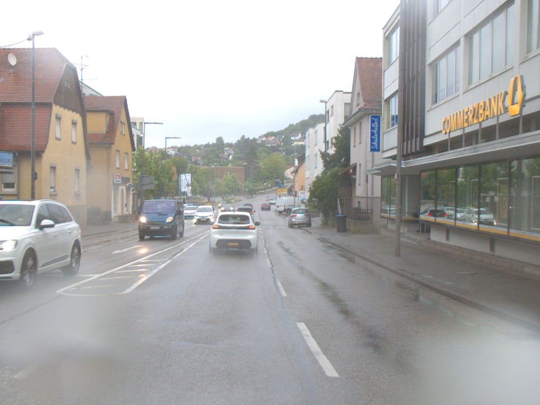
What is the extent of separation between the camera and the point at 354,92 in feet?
167

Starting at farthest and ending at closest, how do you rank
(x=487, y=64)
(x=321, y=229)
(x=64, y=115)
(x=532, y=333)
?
1. (x=321, y=229)
2. (x=64, y=115)
3. (x=487, y=64)
4. (x=532, y=333)

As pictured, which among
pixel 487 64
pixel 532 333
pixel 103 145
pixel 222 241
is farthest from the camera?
pixel 103 145

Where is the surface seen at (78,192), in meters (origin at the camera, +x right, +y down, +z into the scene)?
(-13.00, -0.64, 43.93)

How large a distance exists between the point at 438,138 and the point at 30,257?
683 inches

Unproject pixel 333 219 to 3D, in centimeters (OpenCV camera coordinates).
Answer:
(498, 126, 5190)

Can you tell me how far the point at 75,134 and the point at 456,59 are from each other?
27.4m

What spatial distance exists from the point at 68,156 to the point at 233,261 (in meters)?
23.8

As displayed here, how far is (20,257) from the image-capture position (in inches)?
477

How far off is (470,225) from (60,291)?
13504 millimetres

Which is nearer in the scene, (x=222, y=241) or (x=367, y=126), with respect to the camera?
(x=222, y=241)

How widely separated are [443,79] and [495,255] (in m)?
9.62

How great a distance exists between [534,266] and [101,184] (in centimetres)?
4281

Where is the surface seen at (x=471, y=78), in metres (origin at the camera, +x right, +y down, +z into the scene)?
(6.44, -3.77, 21.48)

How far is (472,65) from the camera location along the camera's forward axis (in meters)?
22.2

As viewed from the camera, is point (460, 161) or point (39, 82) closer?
point (460, 161)

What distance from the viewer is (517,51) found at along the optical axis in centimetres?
1743

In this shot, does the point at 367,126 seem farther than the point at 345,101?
No

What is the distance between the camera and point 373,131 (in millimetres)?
37799

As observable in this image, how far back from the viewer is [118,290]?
12842mm

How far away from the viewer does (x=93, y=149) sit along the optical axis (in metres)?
53.8

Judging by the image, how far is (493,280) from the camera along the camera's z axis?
14.9 metres

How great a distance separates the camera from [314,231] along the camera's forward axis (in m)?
44.7
